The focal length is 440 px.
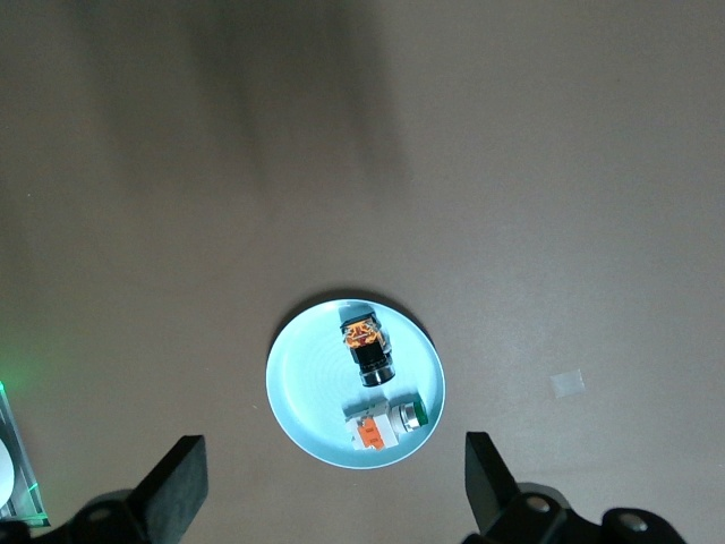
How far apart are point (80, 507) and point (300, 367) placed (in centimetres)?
35.7

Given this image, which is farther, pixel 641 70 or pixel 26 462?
pixel 26 462

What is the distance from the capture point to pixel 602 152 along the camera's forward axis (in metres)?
0.387

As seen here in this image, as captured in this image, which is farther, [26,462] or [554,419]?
[26,462]

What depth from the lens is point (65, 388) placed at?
51.5 centimetres

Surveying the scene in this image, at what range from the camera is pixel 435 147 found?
1.329 feet

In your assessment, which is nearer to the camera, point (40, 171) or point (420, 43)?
point (420, 43)

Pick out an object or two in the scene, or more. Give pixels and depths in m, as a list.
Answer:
- switch (365, 346): 0.423 m

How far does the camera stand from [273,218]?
43.9 cm

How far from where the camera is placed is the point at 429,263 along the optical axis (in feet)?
1.401

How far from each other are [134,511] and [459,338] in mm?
362

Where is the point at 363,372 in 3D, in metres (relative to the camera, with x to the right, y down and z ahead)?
(-0.003, 0.093, 0.429)

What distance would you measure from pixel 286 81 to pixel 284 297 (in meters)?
0.210

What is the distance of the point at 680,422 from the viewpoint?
42.4 cm

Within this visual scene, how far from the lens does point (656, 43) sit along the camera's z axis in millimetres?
365

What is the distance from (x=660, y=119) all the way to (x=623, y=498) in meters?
0.370

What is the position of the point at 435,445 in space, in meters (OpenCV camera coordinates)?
(0.073, 0.179, 0.464)

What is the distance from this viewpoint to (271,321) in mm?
461
